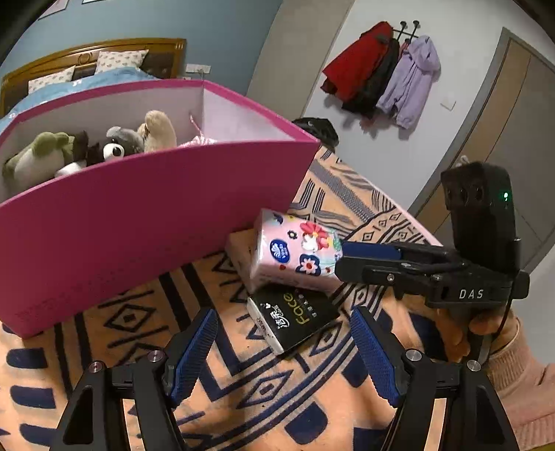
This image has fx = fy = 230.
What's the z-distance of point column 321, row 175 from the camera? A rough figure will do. It's roughly 39 cm from the lens.
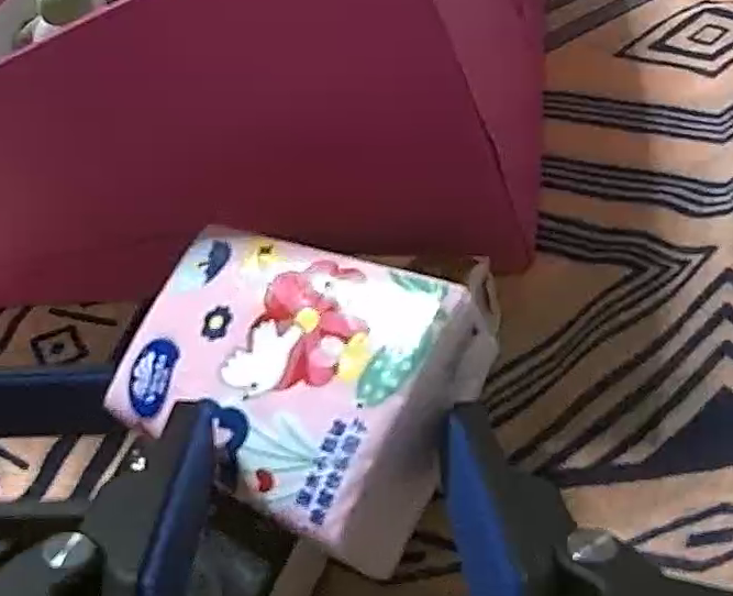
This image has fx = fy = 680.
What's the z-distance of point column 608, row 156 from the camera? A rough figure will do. It's roughly 19 cm from the lens.
